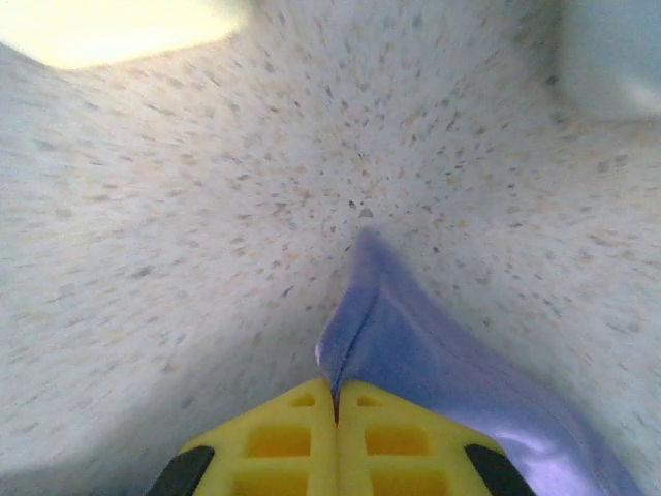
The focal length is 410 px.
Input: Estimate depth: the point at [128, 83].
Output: Around 17.9 centimetres.
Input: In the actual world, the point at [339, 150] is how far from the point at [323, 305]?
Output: Around 6.5 centimetres.
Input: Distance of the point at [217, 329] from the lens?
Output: Around 17.5 centimetres.
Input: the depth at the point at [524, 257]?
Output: Around 16.1 centimetres.
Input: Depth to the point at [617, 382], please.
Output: Around 15.7 centimetres.
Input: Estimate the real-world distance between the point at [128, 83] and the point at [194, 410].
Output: Around 14.8 centimetres.
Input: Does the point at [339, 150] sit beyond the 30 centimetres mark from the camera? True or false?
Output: False.
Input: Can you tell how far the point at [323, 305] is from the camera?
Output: Around 17.0 centimetres.
